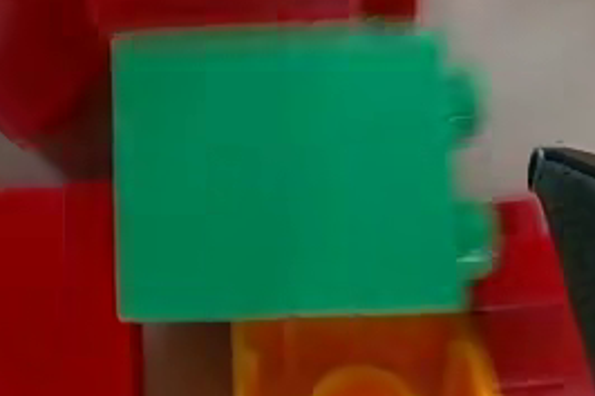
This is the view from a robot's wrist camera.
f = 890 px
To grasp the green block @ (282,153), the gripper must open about 3.7 centimetres.
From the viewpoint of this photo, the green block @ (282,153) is 9.8 centimetres away.
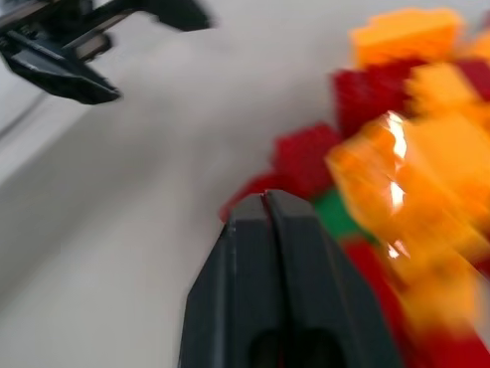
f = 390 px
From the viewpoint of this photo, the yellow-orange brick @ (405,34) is 21.3 centimetres away.
